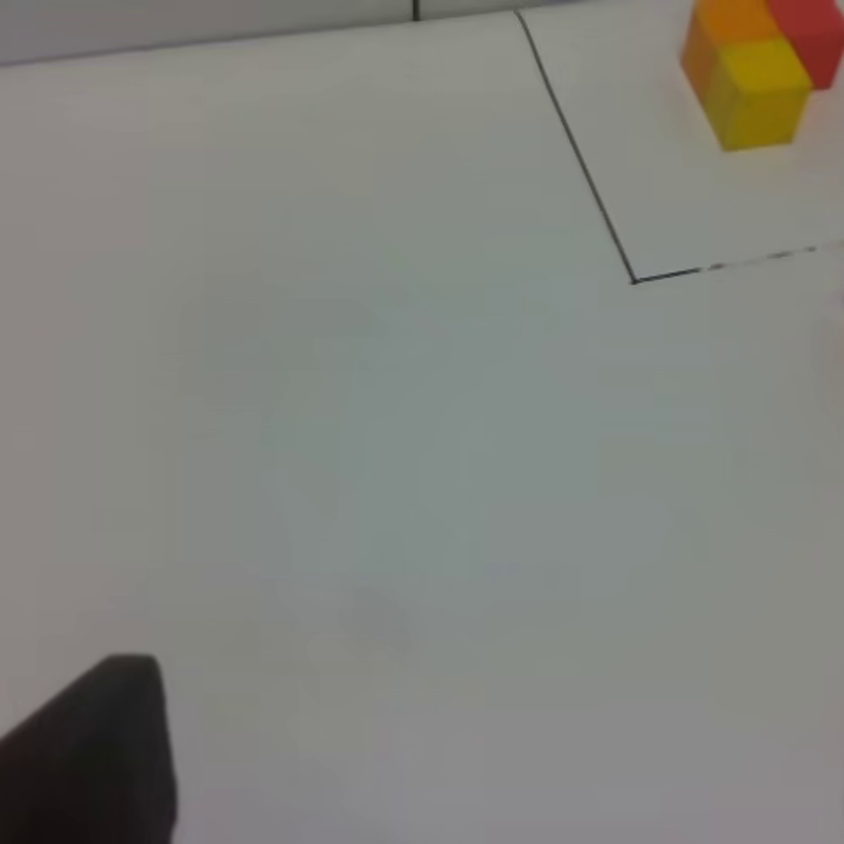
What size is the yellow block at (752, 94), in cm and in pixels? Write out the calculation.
Real size ≈ 5.8 cm
Endpoints: (703, 102), (811, 86)
Size in pixels = √((811 − 703)² + (102 − 86)²) = 109 px
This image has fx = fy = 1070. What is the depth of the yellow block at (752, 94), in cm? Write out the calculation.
Distance from the camera = focal length × real size / size in pixels = 1070 × 5.8 / 109 = 56.9 cm
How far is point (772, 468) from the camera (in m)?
0.460
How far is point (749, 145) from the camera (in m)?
0.571
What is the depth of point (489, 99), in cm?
59.7
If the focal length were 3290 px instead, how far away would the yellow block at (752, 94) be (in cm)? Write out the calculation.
Distance from the camera = focal length × real size / size in pixels = 3290 × 5.8 / 109 = 175.1 cm
